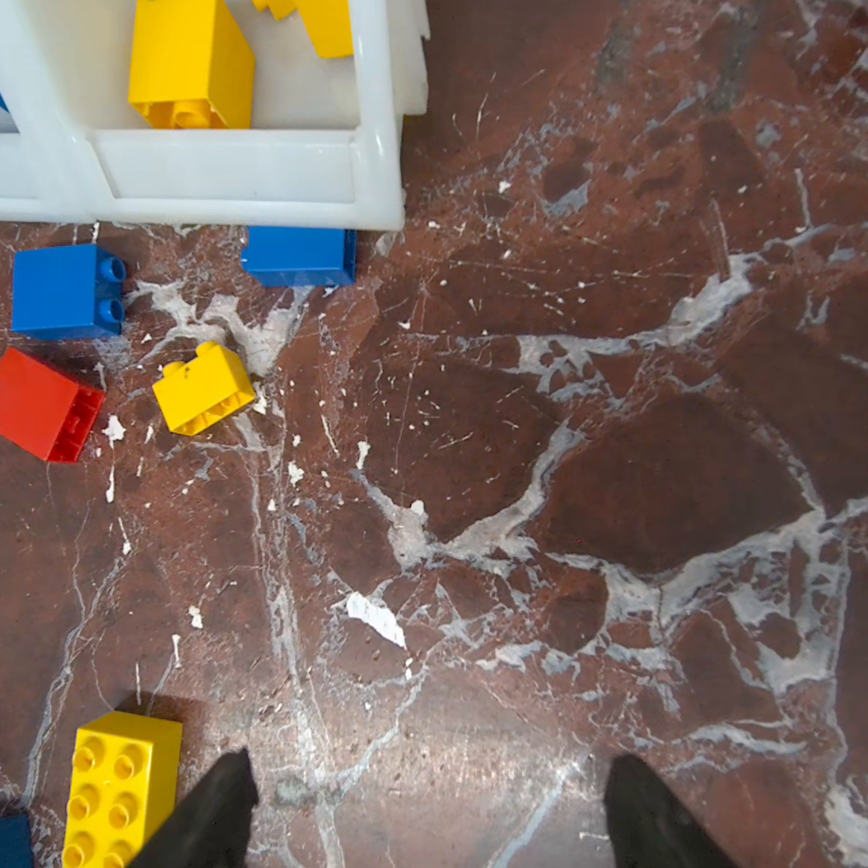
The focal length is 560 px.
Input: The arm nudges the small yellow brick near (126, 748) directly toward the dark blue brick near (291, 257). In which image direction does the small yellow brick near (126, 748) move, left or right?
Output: right
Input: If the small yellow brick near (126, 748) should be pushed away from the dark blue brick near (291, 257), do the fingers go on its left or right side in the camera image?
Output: right
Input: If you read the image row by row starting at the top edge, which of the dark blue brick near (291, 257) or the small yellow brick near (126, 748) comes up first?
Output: the dark blue brick
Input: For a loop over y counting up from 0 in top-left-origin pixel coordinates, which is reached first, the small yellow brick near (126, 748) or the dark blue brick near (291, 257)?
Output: the dark blue brick
